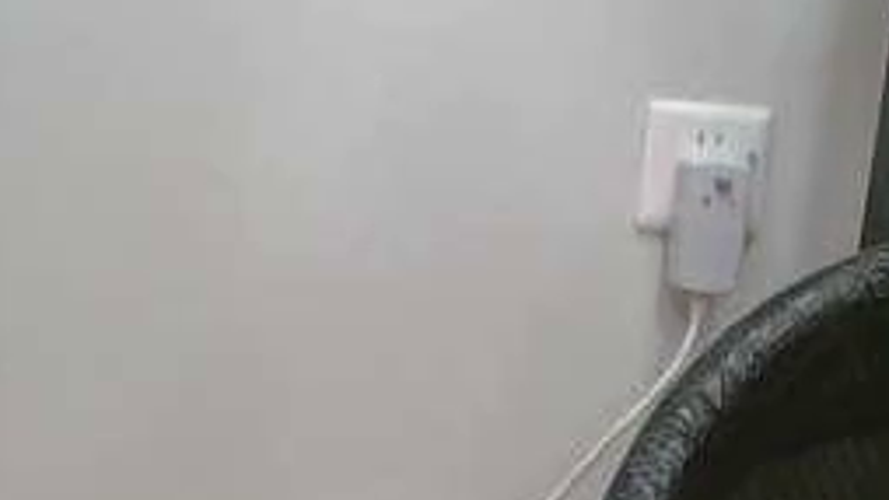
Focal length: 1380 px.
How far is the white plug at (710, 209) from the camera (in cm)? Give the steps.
Physical size ≈ 8.6 cm
Opposite edges: (701, 291), (716, 159)
Size in pixels = √((716 − 701)² + (291 − 159)²) = 133 px
Distance from the camera = focal length × physical size ÷ size in pixels = 1380 × 8.6 ÷ 133 = 89.2 cm
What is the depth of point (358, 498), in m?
0.935
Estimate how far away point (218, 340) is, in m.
0.887
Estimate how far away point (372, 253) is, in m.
0.890
